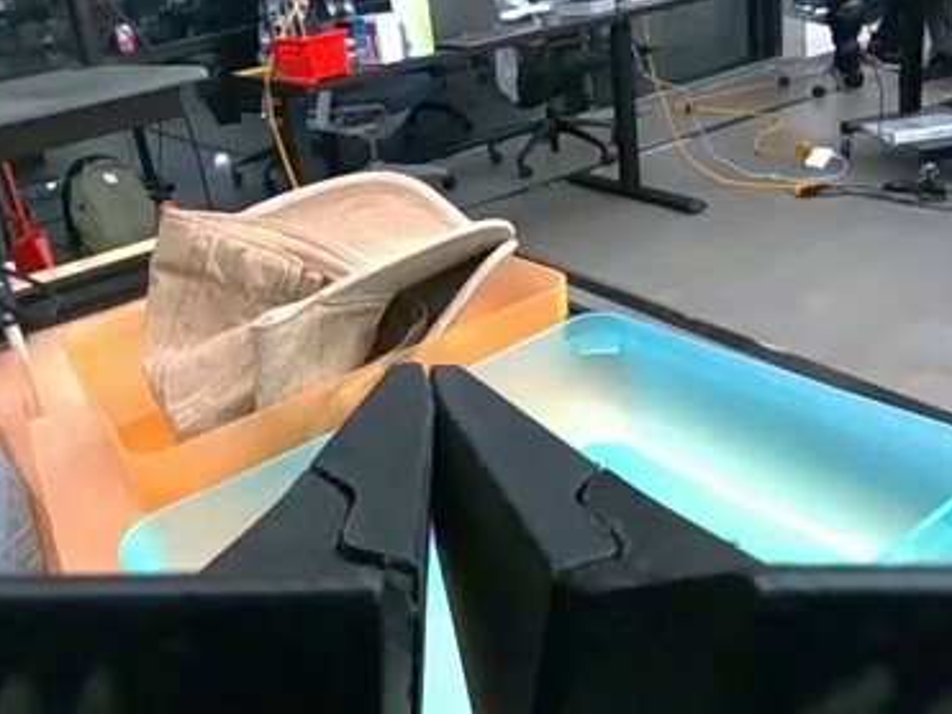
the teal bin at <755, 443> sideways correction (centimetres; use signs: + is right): 15.9
